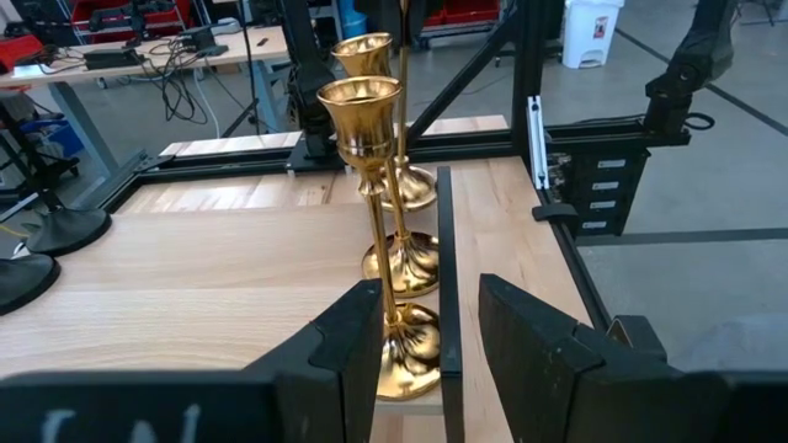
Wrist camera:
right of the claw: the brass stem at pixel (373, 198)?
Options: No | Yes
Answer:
No
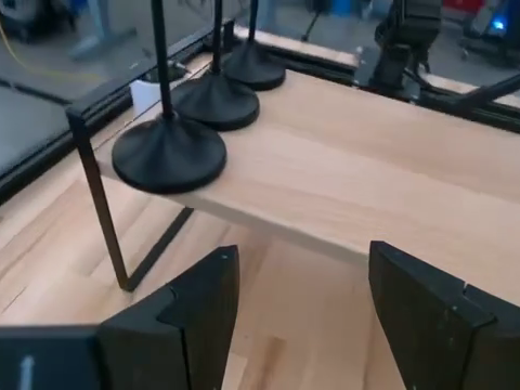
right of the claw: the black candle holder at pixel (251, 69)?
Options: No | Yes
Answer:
No
